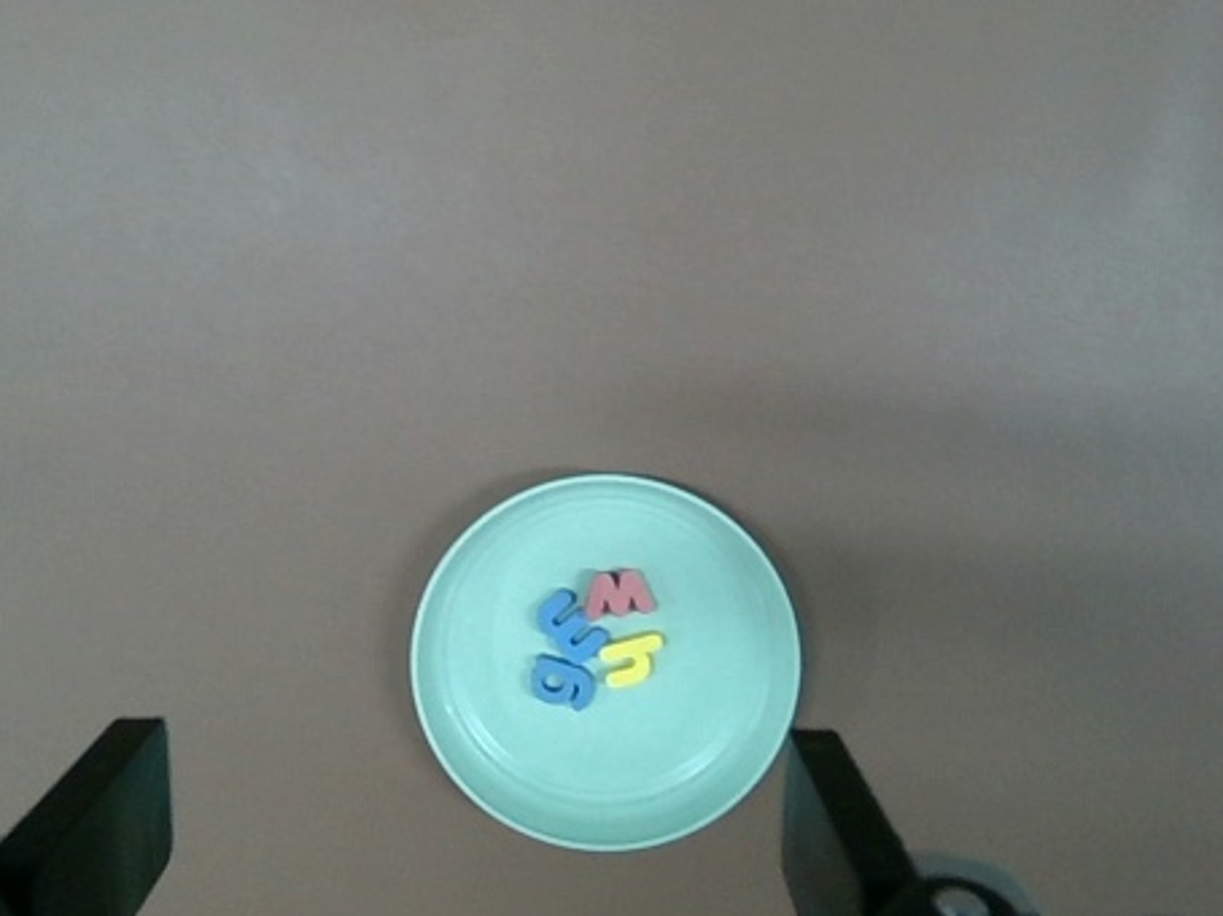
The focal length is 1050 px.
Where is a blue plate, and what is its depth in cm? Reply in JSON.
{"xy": [629, 771], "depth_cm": 55.9}
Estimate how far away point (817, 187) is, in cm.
53.9
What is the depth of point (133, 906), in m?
0.14
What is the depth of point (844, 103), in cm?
53.5
